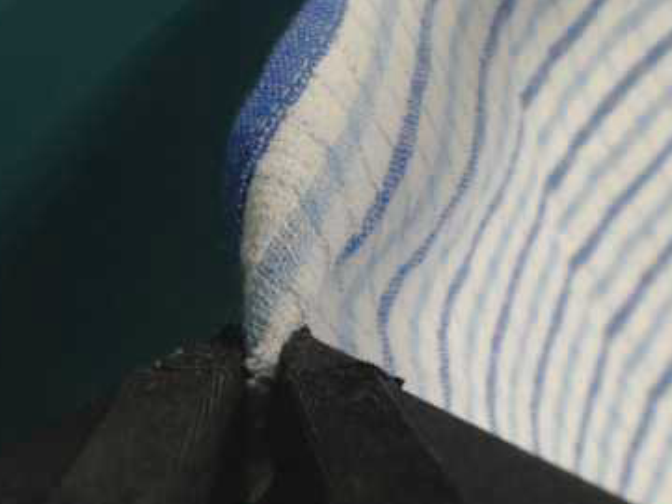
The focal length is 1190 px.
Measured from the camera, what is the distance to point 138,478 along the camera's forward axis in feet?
0.333

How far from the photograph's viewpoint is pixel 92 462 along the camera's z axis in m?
0.104

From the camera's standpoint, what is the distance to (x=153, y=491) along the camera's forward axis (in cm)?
9.8

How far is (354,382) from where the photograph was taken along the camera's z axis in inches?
5.23

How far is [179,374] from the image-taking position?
13.6 cm

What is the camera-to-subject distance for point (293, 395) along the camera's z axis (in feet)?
0.423

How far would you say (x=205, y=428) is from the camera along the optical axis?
4.62 inches

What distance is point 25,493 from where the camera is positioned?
0.322 feet

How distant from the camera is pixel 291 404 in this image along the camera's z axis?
130 mm
